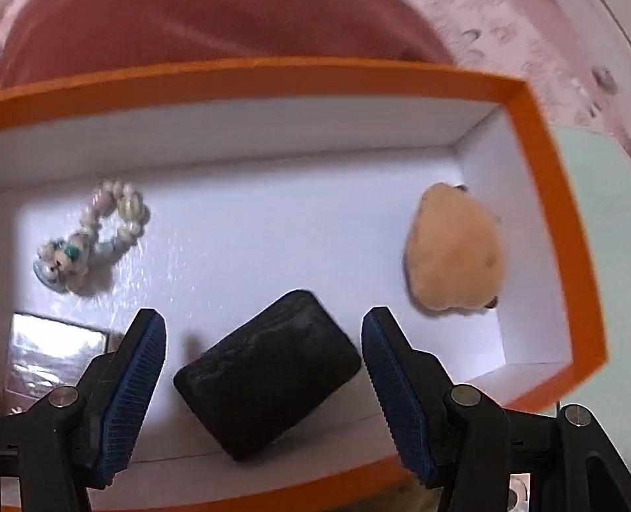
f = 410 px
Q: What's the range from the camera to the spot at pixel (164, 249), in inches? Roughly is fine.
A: 6 inches
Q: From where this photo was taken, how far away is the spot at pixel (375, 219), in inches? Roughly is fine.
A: 7 inches
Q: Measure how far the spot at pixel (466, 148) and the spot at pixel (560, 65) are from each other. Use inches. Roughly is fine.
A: 16 inches
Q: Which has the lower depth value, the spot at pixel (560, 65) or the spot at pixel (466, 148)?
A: The spot at pixel (466, 148)
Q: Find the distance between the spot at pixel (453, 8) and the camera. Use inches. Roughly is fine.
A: 17 inches
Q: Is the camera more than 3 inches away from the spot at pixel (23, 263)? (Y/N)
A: Y
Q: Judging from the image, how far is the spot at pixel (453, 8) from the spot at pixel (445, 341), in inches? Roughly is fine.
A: 18 inches
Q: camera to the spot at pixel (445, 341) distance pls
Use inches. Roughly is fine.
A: 7 inches
